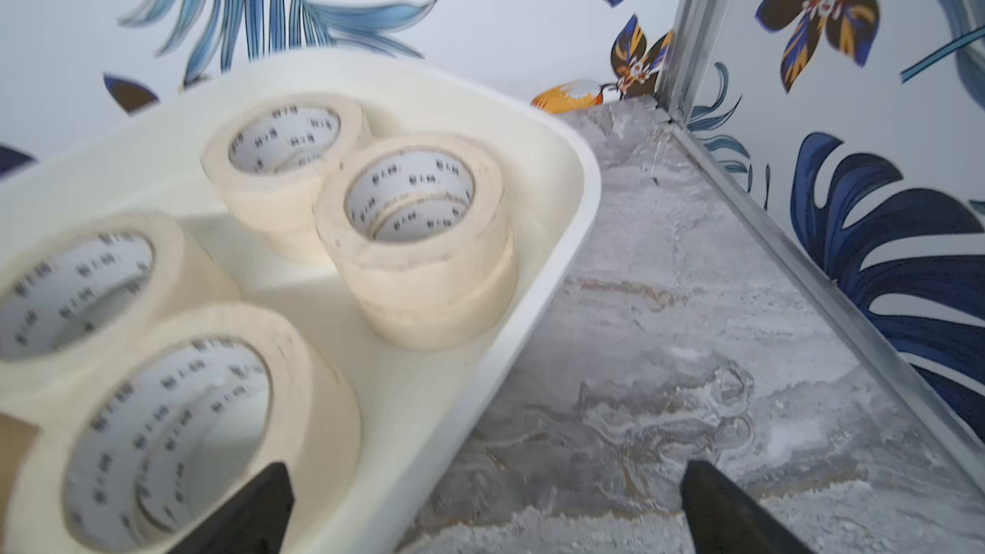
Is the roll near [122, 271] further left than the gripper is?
yes

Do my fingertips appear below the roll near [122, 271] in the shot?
Yes.

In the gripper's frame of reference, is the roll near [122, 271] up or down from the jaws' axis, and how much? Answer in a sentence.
For the arm to point straight at the roll near [122, 271], its up/down shift in the gripper's own frame is 2.2cm down.

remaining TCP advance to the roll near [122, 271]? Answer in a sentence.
Along the tool axis, the roll near [122, 271] sits beyond the tool tip by 14.0cm.

